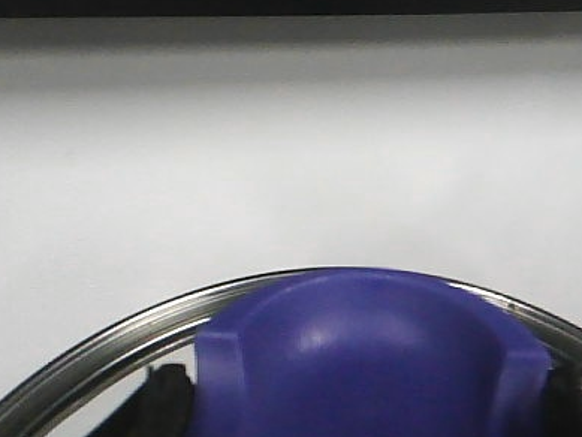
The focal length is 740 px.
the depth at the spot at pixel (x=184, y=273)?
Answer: 40.6cm.
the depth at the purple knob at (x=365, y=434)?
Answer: 12.0cm.
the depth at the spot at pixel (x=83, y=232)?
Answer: 38.5cm.
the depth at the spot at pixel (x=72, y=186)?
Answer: 37.4cm.
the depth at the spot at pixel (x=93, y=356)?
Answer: 17.3cm.
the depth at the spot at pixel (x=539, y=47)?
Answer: 39.9cm.
